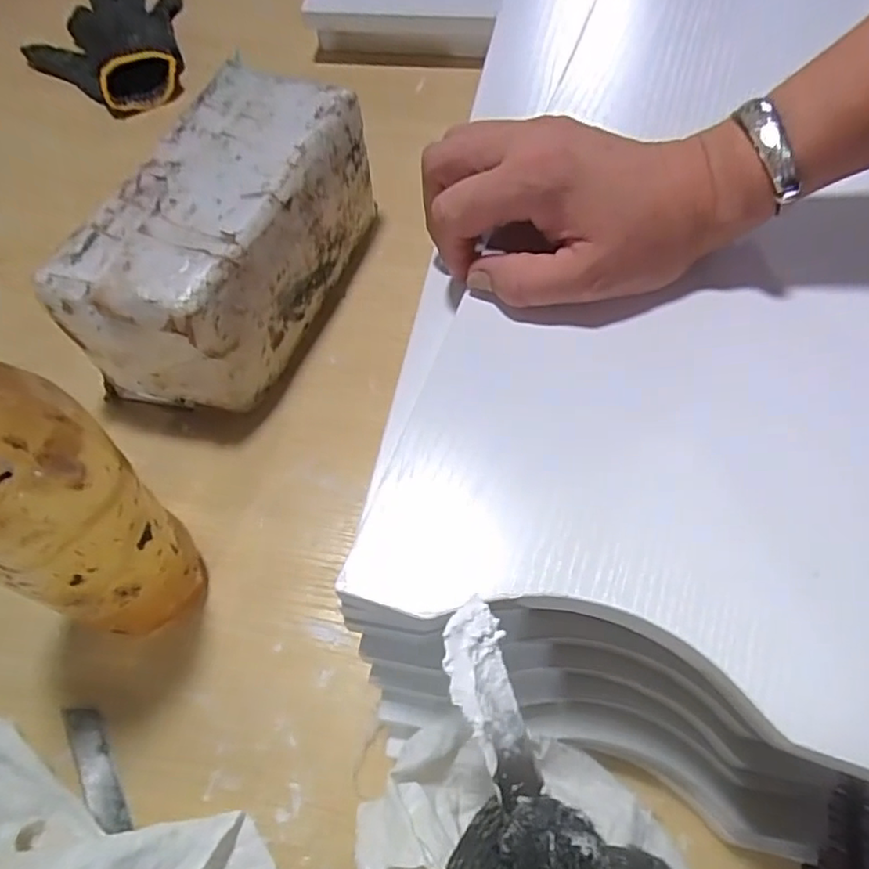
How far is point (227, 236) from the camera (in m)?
0.35
